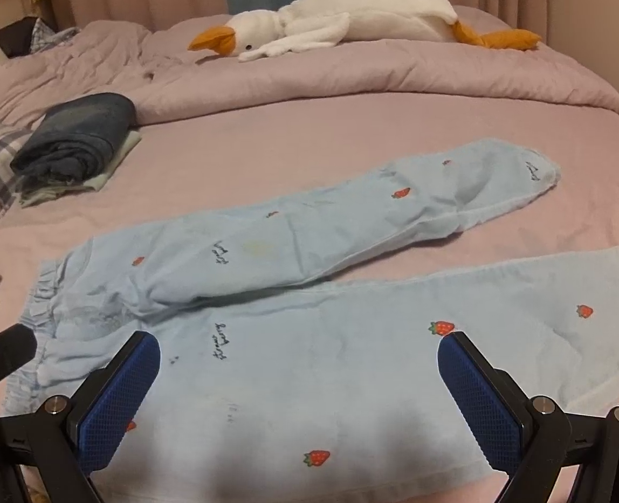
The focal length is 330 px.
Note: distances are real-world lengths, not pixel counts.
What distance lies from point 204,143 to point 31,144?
1.134 feet

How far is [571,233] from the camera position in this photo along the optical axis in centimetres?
30.7

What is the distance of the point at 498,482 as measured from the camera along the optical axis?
164mm

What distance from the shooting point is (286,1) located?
1.123 metres

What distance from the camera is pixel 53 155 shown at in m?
0.441

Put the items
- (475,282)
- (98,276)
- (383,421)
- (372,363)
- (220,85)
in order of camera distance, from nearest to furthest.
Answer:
(383,421) < (372,363) < (475,282) < (98,276) < (220,85)

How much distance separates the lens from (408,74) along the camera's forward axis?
22.68 inches

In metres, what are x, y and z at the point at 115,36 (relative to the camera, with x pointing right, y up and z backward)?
(-0.754, 0.831, -0.941)

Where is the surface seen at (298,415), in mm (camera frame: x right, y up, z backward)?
(-7, -120, -225)

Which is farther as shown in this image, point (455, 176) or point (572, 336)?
point (455, 176)

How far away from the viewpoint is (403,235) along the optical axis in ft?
1.009

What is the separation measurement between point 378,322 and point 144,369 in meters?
0.210

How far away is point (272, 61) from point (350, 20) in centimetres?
23.1

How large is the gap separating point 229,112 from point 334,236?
45.6cm

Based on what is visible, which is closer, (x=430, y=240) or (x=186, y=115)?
(x=430, y=240)

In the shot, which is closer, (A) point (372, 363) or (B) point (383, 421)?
(B) point (383, 421)

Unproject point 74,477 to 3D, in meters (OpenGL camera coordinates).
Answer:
(-0.046, -0.045, -0.042)

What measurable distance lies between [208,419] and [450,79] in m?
0.687

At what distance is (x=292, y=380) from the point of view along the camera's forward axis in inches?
9.67

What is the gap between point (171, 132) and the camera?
60.3 cm

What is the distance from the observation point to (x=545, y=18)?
984 mm

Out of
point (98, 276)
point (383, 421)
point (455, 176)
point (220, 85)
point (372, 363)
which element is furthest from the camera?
point (220, 85)

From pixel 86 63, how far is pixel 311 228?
1.078 m
